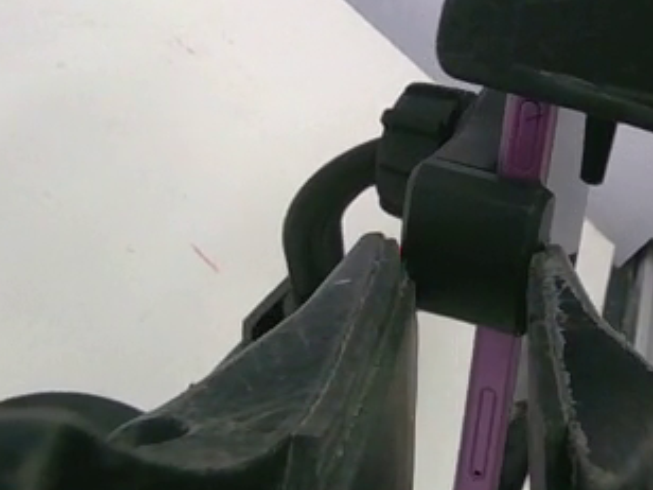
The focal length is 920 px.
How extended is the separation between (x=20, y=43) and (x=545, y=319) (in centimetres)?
38.9

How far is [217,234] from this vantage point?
0.441 meters

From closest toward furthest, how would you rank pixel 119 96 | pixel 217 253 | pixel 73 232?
pixel 73 232
pixel 217 253
pixel 119 96

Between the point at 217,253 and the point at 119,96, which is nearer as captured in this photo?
the point at 217,253

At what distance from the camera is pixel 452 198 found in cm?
14.0

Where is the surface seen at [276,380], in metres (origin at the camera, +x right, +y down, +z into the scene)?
(-0.004, 0.013, 0.092)

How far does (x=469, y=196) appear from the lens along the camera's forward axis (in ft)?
0.459

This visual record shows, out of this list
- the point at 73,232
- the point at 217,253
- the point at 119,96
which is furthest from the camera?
the point at 119,96

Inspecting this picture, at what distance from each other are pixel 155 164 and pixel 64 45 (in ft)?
0.248

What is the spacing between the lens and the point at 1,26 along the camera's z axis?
0.445 metres

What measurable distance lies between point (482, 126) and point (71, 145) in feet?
1.009

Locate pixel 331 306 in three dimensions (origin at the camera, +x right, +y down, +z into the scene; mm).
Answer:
(1, 7, 111)

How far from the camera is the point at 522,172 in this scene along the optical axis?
140mm

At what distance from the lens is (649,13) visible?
11.5 centimetres

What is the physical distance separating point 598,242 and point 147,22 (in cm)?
35.5

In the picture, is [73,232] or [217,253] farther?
[217,253]

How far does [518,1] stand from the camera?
123 millimetres

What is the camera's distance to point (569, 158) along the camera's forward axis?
15.2 centimetres

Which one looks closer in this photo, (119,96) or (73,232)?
(73,232)

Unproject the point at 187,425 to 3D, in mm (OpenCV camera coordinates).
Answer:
(-11, 15, 82)

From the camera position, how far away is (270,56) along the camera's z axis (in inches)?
22.05

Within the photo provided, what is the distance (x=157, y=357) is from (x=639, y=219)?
17.95 inches

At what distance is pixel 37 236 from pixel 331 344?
30.4 centimetres
